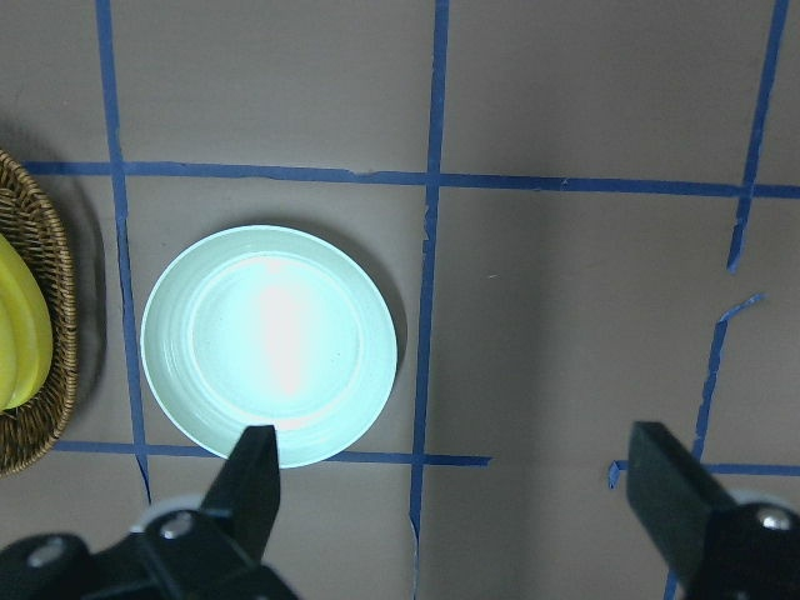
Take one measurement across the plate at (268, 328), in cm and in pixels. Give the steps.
Real size ≈ 19.6 cm
Edges: (143, 323), (395, 366)
Size in the image = √((395 − 143)² + (366 − 323)²) = 256 px
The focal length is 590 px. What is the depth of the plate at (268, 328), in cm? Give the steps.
Depth = focal length × real size / size in the image = 590 × 19.6 / 256 = 45.2 cm
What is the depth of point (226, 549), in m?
0.095
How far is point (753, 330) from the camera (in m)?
0.473
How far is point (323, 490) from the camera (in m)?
0.513
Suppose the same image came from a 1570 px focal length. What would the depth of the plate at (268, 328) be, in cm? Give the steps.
Depth = focal length × real size / size in the image = 1570 × 19.6 / 256 = 120.2 cm
